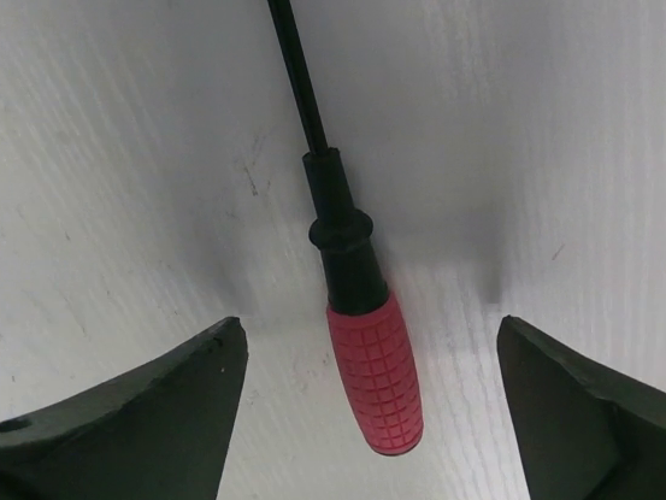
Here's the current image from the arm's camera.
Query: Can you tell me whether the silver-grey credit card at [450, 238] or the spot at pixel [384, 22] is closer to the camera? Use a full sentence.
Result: This image doesn't seem to have a silver-grey credit card in it.
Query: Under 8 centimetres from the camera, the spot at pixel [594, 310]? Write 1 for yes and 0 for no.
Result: 0
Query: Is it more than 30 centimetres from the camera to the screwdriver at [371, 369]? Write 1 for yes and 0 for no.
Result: 0
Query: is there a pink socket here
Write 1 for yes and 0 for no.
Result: 0
